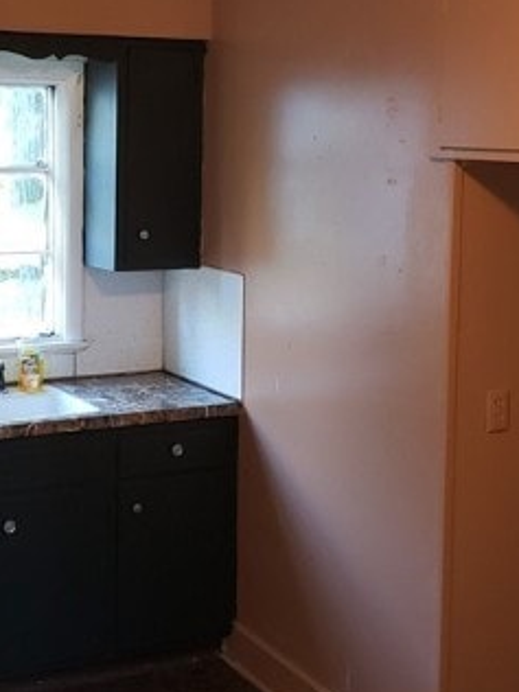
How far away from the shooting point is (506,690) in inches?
142

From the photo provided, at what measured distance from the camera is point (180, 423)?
4.28 m

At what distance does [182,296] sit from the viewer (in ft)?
15.3

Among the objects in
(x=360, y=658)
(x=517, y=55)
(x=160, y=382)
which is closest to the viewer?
(x=517, y=55)

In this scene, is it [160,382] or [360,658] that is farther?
[160,382]

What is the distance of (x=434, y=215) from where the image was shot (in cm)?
336

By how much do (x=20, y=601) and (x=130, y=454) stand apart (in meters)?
0.57

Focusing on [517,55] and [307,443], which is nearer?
[517,55]

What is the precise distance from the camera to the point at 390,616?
368 cm

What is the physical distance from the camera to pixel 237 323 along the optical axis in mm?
4307

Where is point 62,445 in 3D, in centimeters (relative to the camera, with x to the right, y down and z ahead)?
(-62, 31, 408)

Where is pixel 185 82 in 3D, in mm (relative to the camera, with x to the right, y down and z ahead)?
(-254, -900, 4364)

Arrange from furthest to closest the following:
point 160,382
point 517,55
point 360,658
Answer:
point 160,382 > point 360,658 > point 517,55

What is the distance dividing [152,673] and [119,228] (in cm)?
150

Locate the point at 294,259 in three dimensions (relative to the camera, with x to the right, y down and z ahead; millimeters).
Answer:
(106, -267, 3978)

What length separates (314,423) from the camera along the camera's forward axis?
3.95 metres

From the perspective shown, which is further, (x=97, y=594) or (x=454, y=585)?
(x=97, y=594)

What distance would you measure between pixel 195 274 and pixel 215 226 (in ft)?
0.71

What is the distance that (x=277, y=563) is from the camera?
423 centimetres

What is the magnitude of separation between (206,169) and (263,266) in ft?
1.64

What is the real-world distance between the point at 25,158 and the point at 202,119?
2.14ft

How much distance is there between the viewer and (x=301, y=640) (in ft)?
13.5

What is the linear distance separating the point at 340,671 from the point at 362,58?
1798 mm
